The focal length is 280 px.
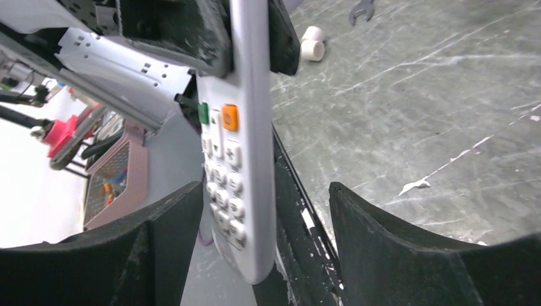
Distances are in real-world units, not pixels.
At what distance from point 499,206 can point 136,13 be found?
0.34 metres

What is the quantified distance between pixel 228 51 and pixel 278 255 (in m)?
0.33

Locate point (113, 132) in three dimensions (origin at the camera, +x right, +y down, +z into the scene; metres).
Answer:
(-0.494, -0.059, 0.837)

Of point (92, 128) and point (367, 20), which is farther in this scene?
point (92, 128)

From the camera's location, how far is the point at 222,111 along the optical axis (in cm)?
10.8

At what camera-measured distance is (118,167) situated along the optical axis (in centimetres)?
76.0

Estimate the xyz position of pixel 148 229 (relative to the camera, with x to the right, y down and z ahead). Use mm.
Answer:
(-40, 25, 87)

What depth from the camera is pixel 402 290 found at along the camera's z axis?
6.4 centimetres

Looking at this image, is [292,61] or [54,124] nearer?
[292,61]

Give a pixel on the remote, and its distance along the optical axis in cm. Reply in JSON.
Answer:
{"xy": [245, 127], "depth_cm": 10.3}

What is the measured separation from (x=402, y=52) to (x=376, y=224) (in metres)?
0.40

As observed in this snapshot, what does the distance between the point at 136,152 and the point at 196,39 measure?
681mm

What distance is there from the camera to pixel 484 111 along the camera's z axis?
0.31 m

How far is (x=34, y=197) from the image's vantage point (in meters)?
2.35

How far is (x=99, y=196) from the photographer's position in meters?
0.75

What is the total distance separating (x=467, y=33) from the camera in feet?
1.20

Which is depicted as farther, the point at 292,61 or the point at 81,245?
the point at 292,61

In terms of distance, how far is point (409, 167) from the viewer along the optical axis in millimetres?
330
